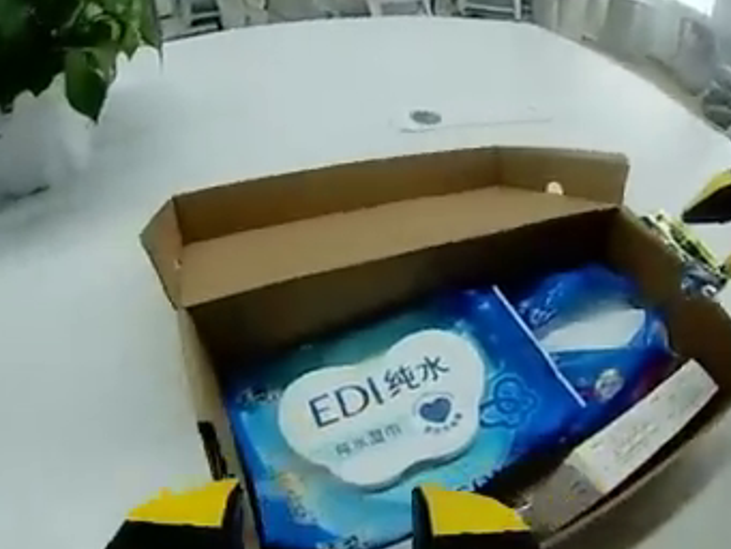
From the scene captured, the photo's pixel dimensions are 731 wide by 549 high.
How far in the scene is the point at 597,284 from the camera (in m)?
0.273

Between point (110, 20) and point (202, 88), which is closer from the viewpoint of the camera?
point (110, 20)

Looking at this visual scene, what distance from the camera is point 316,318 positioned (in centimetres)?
23.2

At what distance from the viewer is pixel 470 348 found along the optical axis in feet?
0.796

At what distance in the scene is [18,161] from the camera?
1.250 feet

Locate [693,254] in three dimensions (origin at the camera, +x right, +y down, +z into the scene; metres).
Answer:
(0.356, -0.022, 0.394)

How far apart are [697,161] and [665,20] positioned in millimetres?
4286

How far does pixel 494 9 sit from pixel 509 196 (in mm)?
3110

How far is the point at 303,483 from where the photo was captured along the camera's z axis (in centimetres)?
19.6

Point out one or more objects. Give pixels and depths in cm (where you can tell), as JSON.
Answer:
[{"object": "blue wipes pack", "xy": [399, 414], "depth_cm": 21.7}, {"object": "shoe box", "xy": [363, 230]}]

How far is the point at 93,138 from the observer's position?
508 mm

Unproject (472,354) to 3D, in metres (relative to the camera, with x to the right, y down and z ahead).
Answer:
(0.059, 0.044, 0.240)

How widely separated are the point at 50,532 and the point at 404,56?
0.817 meters

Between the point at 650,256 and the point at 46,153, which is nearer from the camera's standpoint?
the point at 650,256

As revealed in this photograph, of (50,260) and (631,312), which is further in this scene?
(50,260)

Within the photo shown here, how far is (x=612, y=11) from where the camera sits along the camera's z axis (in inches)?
132.20

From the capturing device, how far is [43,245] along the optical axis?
354 millimetres

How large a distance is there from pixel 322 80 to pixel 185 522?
2.178 ft
